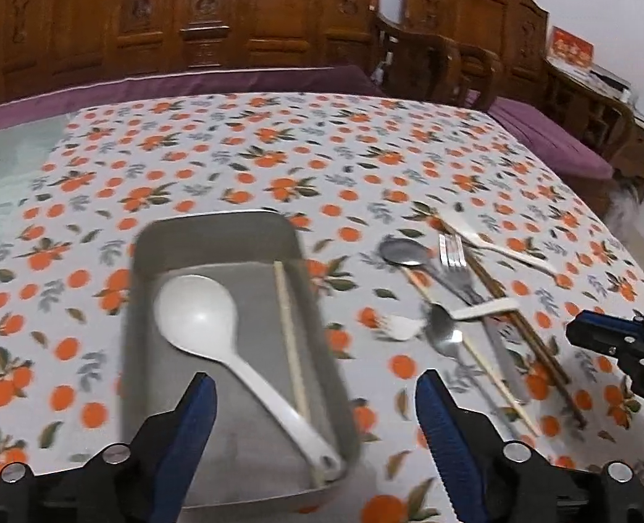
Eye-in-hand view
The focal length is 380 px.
[request] i need the depth for the tray at column 146, row 331
[reply] 0.252 m
[request] What's the depth of the white ladle at column 220, row 344 in this frame?
[reply] 0.252 m
[request] What's the straight distance from the spot at pixel column 500, row 215 over to the tray at column 146, row 331?
[reply] 0.423 m
[request] depth check: the spot at pixel column 226, row 282 beyond the spot at pixel column 364, row 485? (Y/N)
[reply] Y
[request] Find the depth of the spot at pixel column 257, row 32.
[reply] 1.106 m
[request] Need the closer of the spot at pixel column 563, row 128 and the spot at pixel column 500, row 215 to the camera.
[reply] the spot at pixel column 500, row 215
